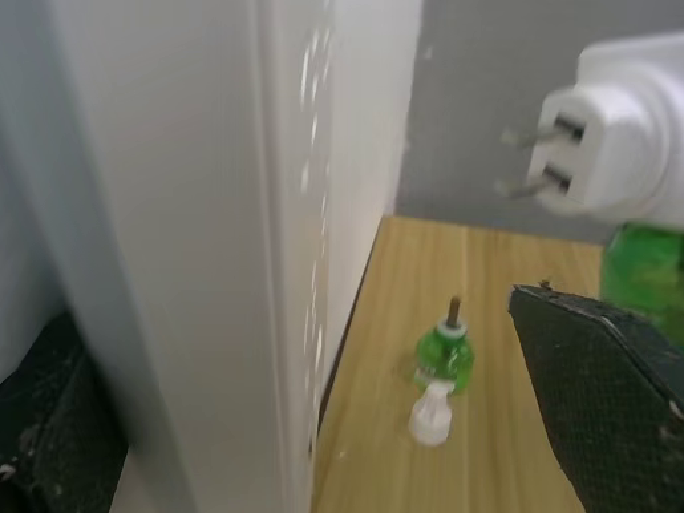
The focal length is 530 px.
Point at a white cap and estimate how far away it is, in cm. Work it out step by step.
Position in the image: (429, 423)
Edge pixels: (428, 444), (433, 381)
Span in pixels = √((433 - 428)² + (444 - 381)²) = 63 px
Actual span ≈ 3.6 cm
Distance = focal length · actual span / span in pixels = 530 · 3.6 / 63 = 30.3 cm
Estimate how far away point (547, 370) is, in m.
0.086
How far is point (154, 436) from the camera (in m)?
0.080
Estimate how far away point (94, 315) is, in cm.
6.9
